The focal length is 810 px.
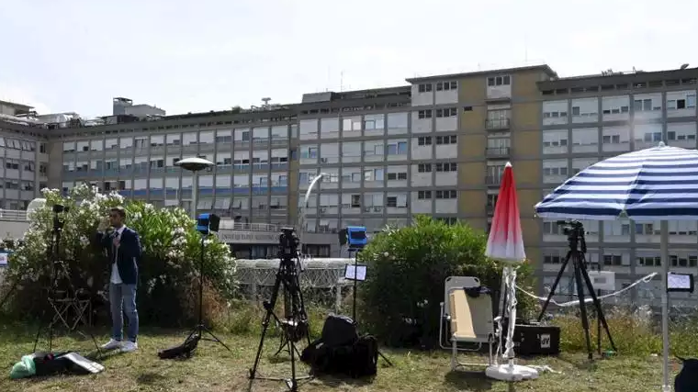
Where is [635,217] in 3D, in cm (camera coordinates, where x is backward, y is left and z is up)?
(-610, -204, -15)

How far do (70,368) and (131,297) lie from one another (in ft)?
5.41

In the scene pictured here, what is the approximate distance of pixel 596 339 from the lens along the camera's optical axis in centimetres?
1100

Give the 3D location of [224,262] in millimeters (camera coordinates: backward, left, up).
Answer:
(-13928, 2154, -1143)

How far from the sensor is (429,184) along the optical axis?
76.6m

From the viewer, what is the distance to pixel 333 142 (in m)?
80.0

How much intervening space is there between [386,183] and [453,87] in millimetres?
10992

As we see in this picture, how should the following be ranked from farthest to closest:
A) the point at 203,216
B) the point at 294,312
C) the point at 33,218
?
the point at 33,218
the point at 203,216
the point at 294,312

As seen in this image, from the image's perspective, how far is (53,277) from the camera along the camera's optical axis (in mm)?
12351

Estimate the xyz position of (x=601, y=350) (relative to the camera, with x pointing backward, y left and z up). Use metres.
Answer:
(-10.61, -3.12, -1.92)

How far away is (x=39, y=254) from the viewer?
12830mm

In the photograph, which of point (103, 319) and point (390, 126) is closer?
point (103, 319)

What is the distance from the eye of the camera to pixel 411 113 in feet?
252

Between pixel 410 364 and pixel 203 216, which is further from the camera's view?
pixel 203 216

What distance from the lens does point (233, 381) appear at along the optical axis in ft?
25.9

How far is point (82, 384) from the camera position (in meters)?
7.56

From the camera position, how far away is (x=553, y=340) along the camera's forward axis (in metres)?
10.3

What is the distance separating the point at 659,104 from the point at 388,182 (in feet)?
79.4

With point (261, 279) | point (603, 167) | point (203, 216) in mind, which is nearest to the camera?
point (603, 167)

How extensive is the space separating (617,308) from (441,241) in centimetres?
359

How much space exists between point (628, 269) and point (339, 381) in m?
64.9

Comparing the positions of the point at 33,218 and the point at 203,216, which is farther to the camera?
the point at 33,218

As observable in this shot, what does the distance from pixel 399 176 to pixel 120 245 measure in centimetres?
6881
